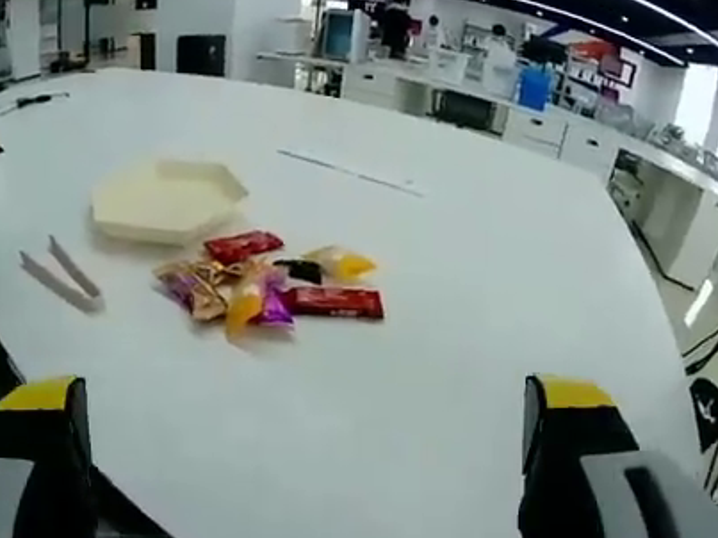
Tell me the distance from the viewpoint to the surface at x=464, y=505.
Around 8.6 inches.
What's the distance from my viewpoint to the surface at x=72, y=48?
Around 167.7 inches.
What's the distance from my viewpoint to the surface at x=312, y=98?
Around 45.8 inches.
